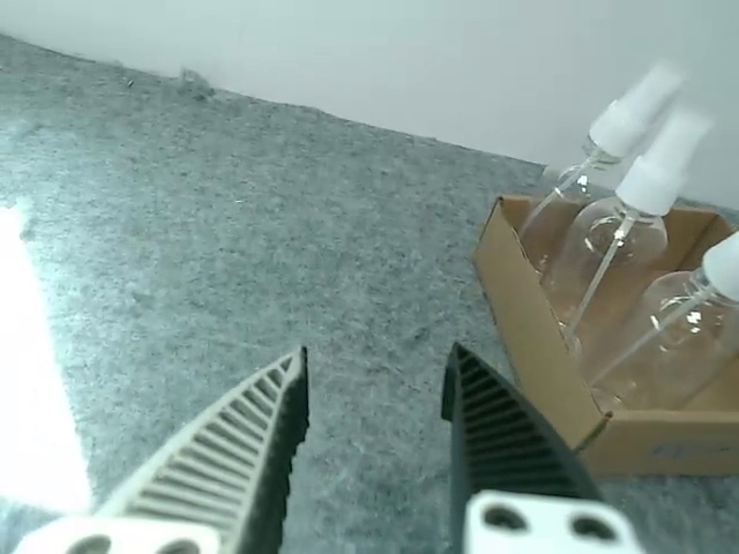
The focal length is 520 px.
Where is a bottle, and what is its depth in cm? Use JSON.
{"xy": [676, 339], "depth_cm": 20.5}
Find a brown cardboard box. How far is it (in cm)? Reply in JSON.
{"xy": [694, 441], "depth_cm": 21.9}
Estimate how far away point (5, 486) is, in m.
0.203
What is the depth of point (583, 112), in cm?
44.3
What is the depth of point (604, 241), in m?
0.240
